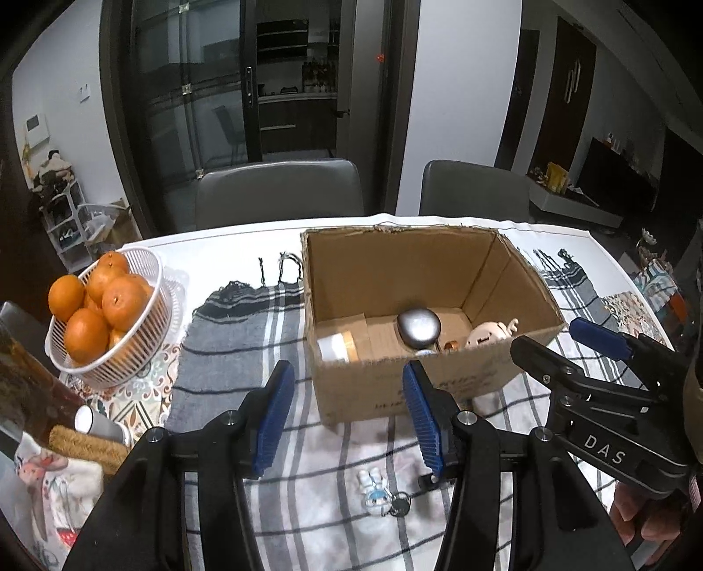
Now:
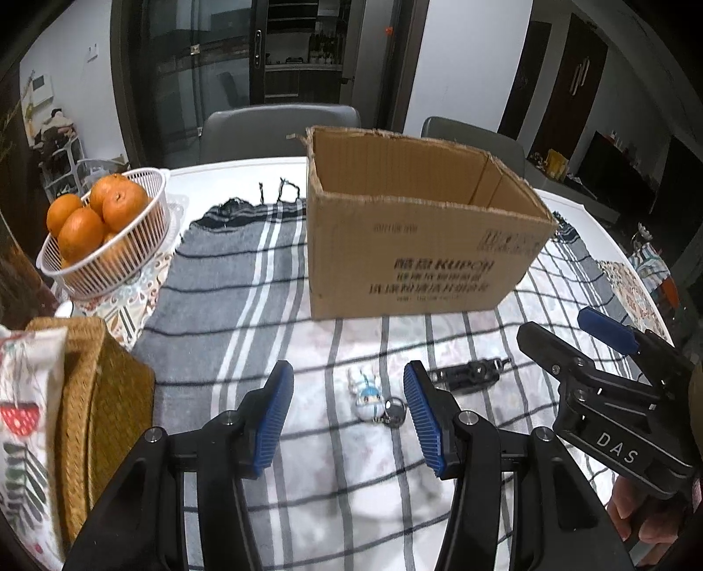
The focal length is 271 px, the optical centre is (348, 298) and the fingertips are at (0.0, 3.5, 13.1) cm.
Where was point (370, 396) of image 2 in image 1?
[377, 498]
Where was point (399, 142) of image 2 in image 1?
[401, 235]
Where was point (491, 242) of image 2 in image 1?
[495, 361]
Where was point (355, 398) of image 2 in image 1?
[364, 497]
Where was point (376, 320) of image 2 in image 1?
[383, 420]
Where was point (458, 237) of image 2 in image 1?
[461, 367]
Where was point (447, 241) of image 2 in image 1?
[450, 367]
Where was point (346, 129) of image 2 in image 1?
[342, 228]
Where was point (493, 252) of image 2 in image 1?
[497, 365]
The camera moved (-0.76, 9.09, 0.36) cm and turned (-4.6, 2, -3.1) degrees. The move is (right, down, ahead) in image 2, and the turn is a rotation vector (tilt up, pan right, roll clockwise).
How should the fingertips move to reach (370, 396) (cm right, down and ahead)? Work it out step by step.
Same point in image 1: (377, 498)
Lens distortion: too large to triangulate
Depth by eye ≈ 21.2 cm
Right of the camera ≈ 1.8 cm
Down from the camera ≈ 8.0 cm
Offset = (right, down, depth) - fingertips = (1.8, 8.0, 21.2) - (0.0, 3.5, 13.1) = (1.8, 4.5, 8.1) cm
Between the fingers? no
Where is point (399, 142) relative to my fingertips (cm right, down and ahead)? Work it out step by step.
Same point in image 1: (401, 235)
Lens distortion: too large to triangulate
Depth by eye ≈ 26.2 cm
Right of the camera ≈ 5.7 cm
Down from the camera ≈ -17.5 cm
Offset = (right, down, depth) - fingertips = (5.7, -17.5, 26.2) - (0.0, 3.5, 13.1) = (5.7, -21.0, 13.1) cm
Between the fingers? no
